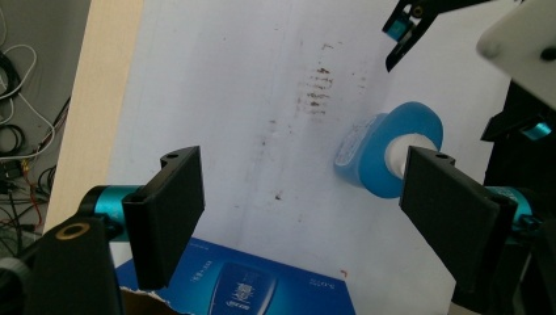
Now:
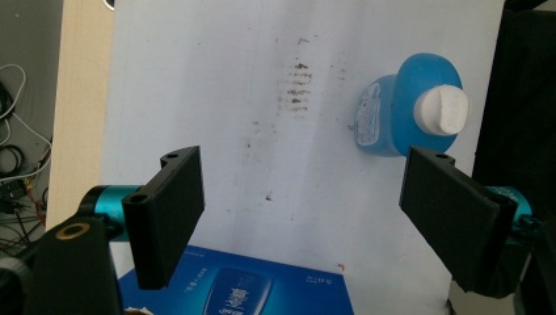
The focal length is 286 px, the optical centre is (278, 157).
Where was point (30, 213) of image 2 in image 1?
[24, 195]
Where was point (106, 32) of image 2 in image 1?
[134, 18]
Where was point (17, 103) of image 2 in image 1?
[25, 83]
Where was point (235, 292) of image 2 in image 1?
[241, 286]
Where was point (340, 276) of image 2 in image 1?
[342, 282]
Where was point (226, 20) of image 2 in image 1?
[253, 19]
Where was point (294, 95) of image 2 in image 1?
[313, 98]
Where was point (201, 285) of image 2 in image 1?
[207, 276]
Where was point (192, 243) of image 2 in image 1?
[196, 237]
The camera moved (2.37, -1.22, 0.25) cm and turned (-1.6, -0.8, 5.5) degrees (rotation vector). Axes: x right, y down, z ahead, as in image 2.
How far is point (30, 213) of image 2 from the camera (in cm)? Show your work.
Match in image 1: (24, 195)
Lens distortion: small
With the camera's turn undone = (24, 195) rotated by (1.6, 0.8, -5.5) degrees = (36, 210)
Shift in x = 36 - 30 = 6 px, too small to triangulate
Depth by eye ~ 116.8 cm
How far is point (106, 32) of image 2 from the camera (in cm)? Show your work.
Match in image 1: (134, 18)
Lens distortion: small
With the camera's turn undone = (134, 18) rotated by (1.6, 0.8, -5.5) degrees = (124, 23)
Shift in x = 124 - 106 = 18 px
Pixels from centre = 124 - 278 = -154 px
Depth = (focal length * move right - pixels from centre * move ahead) / shift = (286 * 2.37 - (-154) * 0.25) / 18 = (677.82 - (-38.5)) / 18 = 716.32 / 18 = 39.8 cm
